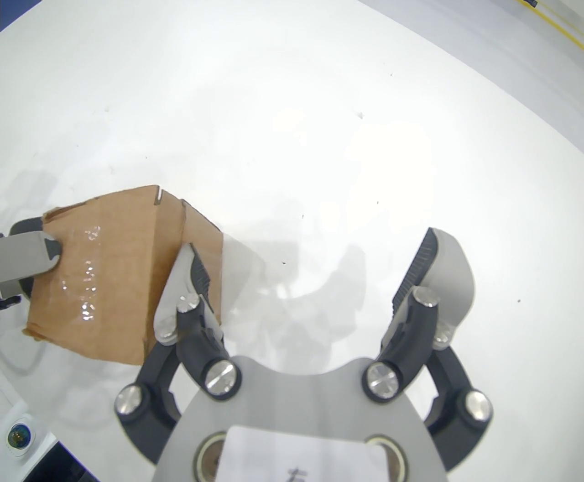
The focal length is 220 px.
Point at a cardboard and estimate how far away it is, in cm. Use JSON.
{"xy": [96, 305], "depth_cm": 9.7}
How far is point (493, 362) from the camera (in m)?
0.190
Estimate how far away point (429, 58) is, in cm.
28.5
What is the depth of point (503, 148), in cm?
25.7
